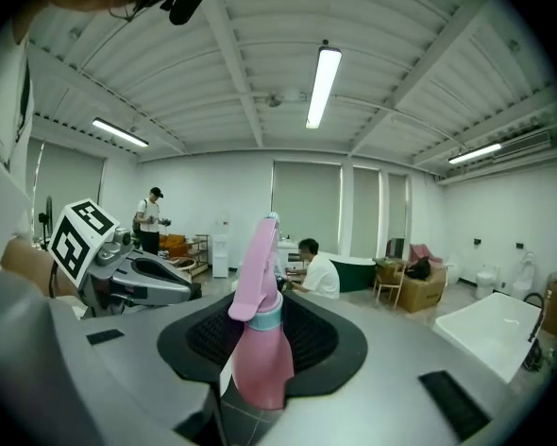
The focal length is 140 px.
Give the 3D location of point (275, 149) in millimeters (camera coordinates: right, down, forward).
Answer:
(-58, -1540, 2793)

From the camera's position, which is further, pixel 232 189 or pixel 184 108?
pixel 232 189

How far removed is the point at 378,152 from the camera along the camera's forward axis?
98.01 inches

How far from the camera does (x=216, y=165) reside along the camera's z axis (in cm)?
281.5

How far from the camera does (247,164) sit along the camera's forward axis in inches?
110.78

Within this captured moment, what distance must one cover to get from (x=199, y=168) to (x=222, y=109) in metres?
1.558

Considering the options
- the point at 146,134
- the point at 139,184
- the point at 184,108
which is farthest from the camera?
the point at 139,184

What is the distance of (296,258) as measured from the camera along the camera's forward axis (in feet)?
7.987

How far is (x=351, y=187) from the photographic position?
109.51 inches

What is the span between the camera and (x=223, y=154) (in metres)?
2.802

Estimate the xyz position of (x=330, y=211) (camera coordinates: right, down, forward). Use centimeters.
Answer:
(110.7, -24.5, 292.5)

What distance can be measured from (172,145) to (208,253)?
2391mm

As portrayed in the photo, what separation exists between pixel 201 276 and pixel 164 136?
109.53 inches

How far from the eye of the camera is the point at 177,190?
283.7 cm

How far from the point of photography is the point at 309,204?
2.909 meters

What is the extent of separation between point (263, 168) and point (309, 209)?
126.0 cm
